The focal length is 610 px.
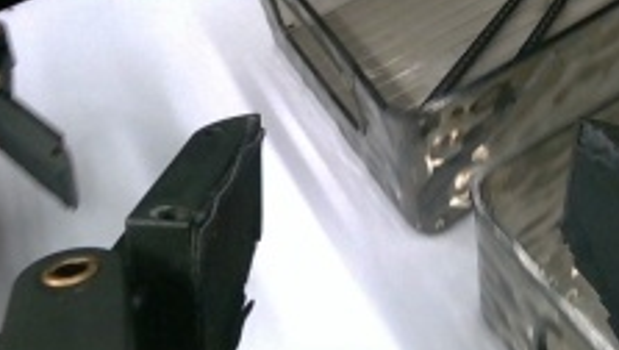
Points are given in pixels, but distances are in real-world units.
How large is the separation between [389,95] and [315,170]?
5.2 centimetres

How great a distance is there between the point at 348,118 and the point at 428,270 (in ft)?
0.221

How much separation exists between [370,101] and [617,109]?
0.246 ft

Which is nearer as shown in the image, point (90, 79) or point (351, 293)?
point (351, 293)

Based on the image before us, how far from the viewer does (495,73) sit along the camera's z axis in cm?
17.8

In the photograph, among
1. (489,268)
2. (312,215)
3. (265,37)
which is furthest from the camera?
(265,37)

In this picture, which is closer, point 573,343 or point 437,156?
point 573,343

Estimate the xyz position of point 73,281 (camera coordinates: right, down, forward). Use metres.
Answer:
(-0.025, 0.011, 0.067)

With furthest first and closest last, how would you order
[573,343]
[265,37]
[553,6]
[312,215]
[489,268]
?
[265,37] → [553,6] → [312,215] → [489,268] → [573,343]

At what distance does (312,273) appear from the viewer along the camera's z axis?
243 millimetres

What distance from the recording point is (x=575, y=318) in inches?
5.29

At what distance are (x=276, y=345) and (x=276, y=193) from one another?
0.221 feet

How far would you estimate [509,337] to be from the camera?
19.7cm

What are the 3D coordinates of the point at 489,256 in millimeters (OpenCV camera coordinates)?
(51, 23, 169)

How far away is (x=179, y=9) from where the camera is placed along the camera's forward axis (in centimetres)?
36.4

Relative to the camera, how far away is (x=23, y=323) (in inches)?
2.43

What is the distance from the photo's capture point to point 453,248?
0.768 feet

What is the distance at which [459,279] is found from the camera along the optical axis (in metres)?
0.226

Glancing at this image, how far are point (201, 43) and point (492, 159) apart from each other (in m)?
0.193

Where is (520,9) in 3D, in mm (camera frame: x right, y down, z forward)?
(108, -85, 296)

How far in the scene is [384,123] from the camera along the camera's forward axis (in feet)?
0.641

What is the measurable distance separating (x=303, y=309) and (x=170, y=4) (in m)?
0.221

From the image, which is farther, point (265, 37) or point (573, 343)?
point (265, 37)
